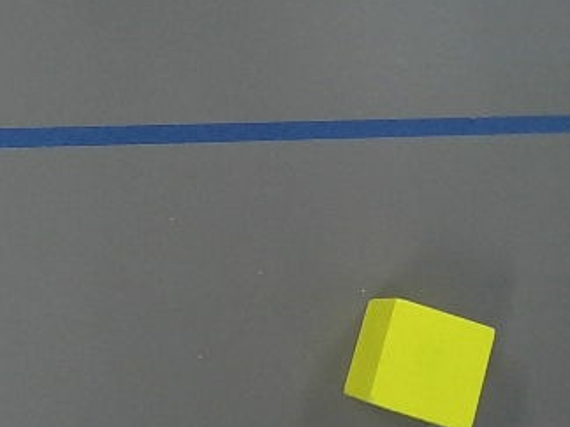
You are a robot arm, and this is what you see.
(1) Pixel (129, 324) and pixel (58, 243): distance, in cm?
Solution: roughly 5.3 cm
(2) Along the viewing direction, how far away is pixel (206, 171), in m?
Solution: roughly 0.423 m
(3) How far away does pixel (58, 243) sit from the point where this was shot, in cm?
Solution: roughly 40.8 cm
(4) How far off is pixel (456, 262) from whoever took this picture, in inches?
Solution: roughly 17.4 in
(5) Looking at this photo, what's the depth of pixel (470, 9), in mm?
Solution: roughly 457 mm
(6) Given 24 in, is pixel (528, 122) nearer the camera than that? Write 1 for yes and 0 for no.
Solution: 1
